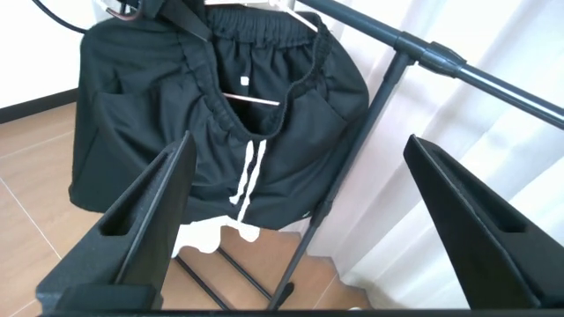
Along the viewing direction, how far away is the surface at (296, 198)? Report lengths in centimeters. roughly 57.0 cm
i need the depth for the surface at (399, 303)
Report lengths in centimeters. roughly 125.2 cm
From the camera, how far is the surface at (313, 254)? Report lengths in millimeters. roughly 1480 mm
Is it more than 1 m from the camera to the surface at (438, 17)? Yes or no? no
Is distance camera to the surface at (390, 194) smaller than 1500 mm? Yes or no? yes
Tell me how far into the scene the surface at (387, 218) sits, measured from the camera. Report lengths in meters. roughly 1.089 m
